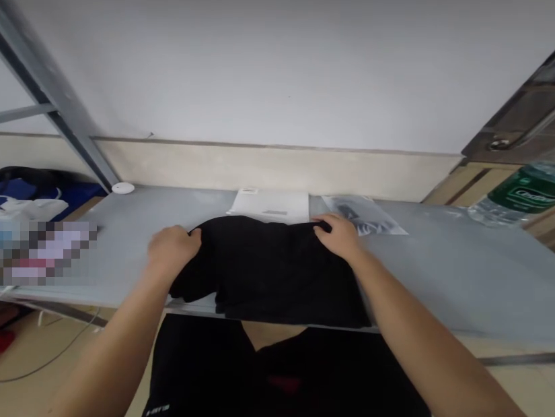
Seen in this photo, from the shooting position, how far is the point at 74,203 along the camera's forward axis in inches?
21.59

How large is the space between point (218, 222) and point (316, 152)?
0.353 metres

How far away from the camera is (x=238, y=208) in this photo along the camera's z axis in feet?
1.764

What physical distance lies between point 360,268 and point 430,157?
47.2 centimetres

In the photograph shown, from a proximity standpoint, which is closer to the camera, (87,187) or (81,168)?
(81,168)

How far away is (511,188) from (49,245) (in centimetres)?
103.3

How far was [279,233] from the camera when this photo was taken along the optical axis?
51.4cm

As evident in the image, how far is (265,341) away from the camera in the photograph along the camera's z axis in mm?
611

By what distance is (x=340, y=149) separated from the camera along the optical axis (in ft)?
1.895

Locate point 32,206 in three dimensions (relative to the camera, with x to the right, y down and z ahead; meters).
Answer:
(-0.574, -0.005, 0.447)

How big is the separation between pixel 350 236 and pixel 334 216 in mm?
60

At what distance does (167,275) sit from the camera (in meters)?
0.304

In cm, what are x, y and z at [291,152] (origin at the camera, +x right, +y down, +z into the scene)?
(3.7, -20.2, 56.7)

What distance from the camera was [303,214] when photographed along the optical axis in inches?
21.41

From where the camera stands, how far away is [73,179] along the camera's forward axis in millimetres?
556

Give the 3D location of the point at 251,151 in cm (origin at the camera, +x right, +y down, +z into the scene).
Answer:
(-7.2, -20.2, 55.7)

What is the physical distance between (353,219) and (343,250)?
0.398 ft

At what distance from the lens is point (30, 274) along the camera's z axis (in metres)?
0.396

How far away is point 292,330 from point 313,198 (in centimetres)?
46.9
